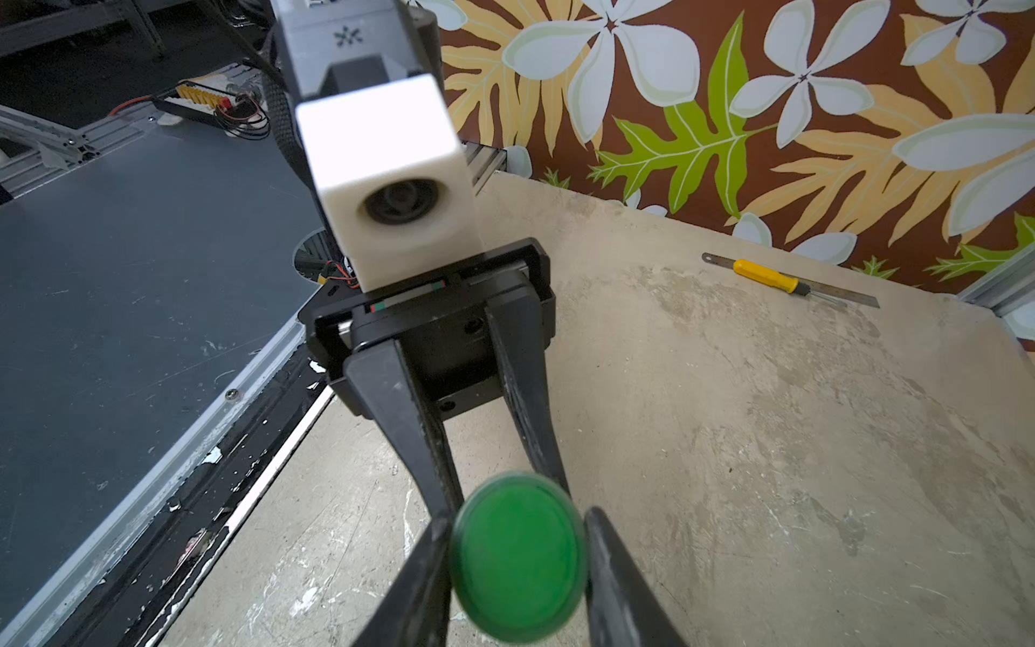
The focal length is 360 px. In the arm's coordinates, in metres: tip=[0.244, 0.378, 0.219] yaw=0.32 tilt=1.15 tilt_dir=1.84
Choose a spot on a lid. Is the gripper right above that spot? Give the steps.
Lid: pixel (517, 558)
Spot straight below the gripper: (517, 530)
Offset right in the image ≈ -0.001 m
Offset up in the image ≈ -0.007 m
Image right, in the arm's axes = (cos(yaw), sin(yaw)) = (cos(0.32), sin(0.32)) = (0.949, 0.315)
Image up, in the arm's axes = (-sin(yaw), cos(yaw)) = (-0.315, 0.949)
Move = offset right × image right + offset up × image up = -0.001 × (0.949, 0.315) + (-0.007) × (-0.315, 0.949) = (0.001, -0.007) m
Target = tip + move = (0.244, 0.378) + (0.001, -0.007) = (0.245, 0.371) m
Length of the move = √(0.001² + (-0.007)²) = 0.007 m
Lined up (within 0.02 m)? 0.007 < 0.02, so yes
